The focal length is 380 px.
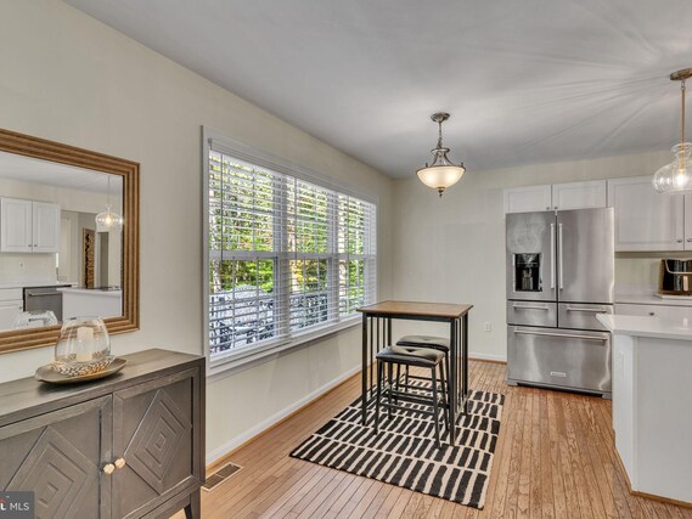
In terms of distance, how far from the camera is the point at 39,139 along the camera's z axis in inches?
64.3

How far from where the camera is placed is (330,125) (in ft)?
10.8

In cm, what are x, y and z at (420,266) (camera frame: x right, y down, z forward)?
(106, 10, 545)

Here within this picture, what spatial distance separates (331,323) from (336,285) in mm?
421

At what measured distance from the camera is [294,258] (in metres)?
3.38

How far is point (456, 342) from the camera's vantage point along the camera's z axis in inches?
120

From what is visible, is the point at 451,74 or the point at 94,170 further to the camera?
the point at 451,74

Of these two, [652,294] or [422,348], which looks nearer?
[422,348]

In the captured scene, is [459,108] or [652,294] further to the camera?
[652,294]

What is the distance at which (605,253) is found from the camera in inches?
148

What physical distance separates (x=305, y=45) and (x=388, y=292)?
12.8 feet

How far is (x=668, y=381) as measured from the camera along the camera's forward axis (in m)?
2.15

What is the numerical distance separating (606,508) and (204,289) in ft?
8.60

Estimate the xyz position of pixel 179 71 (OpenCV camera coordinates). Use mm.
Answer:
(-1003, -1135, 2269)

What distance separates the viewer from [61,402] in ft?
4.38

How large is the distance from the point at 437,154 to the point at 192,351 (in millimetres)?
2292

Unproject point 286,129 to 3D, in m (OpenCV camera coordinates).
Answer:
(-0.51, -1.11, 3.22)

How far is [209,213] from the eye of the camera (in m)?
2.50

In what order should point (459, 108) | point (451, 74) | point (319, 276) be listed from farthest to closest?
point (319, 276)
point (459, 108)
point (451, 74)

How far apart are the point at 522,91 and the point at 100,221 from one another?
2.73m

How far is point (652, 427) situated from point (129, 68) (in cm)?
349

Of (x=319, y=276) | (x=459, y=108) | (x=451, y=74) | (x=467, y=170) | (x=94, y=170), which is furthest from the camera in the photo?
(x=467, y=170)

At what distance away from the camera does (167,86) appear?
220cm
